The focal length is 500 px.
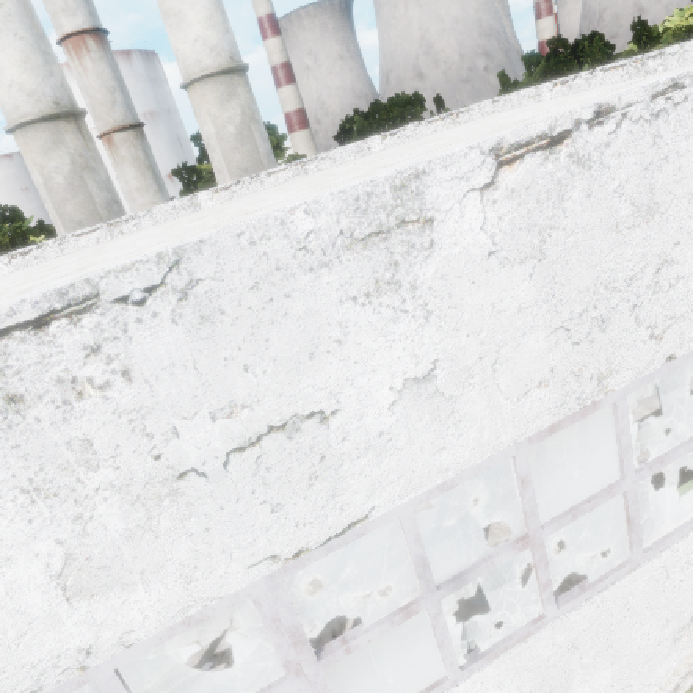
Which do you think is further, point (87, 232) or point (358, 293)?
point (87, 232)

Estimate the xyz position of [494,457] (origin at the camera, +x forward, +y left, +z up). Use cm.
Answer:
(497, -143, -106)

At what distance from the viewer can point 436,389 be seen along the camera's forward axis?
4.45 meters

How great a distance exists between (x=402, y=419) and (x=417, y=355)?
584 millimetres

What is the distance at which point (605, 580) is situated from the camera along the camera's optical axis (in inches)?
242

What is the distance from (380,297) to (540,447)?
33.3 feet

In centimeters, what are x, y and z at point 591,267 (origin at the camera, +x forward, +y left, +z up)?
(474, -228, 75)

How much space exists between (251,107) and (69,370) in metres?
20.4

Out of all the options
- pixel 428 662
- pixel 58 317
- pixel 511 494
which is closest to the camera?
pixel 58 317

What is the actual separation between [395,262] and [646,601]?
564 centimetres

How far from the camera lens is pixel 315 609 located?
10.2 m

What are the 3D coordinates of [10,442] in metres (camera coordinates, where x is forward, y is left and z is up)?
(3.28, 2.23, -0.63)

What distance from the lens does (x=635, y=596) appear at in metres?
6.38

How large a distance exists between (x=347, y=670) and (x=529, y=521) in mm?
5438

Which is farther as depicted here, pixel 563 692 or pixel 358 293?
pixel 563 692

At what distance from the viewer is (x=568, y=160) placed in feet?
14.2

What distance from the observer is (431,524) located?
11.3 meters

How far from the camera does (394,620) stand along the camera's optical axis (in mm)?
5044

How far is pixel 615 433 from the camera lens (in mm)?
5620

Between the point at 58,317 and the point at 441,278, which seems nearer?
the point at 58,317

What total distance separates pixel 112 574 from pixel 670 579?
21.4 feet

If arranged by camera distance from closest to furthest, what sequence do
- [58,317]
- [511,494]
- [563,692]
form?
[58,317], [563,692], [511,494]

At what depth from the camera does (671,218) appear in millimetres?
4950
